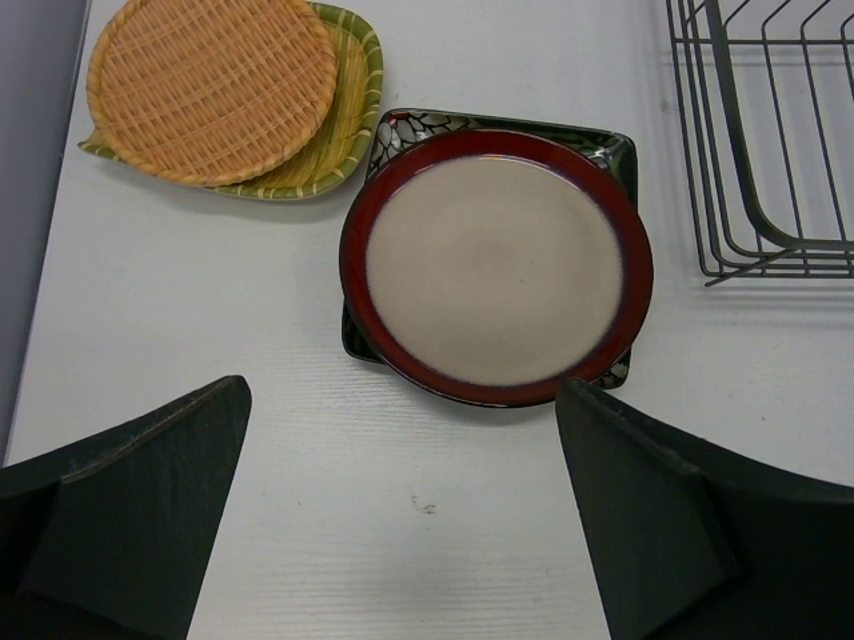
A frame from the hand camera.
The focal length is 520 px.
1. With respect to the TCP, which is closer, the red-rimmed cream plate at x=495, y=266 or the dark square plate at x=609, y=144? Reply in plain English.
The red-rimmed cream plate sits closer.
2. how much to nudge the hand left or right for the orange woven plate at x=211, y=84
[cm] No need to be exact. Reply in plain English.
Should be 15 centimeters to the left.
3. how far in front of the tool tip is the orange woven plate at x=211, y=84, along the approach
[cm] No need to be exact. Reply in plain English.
The orange woven plate at x=211, y=84 is 30 centimeters ahead.
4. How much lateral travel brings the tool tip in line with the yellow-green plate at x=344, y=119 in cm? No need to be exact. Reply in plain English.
5 centimeters to the left or so.
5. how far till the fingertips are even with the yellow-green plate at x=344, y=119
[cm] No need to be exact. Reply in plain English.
29 centimeters forward.
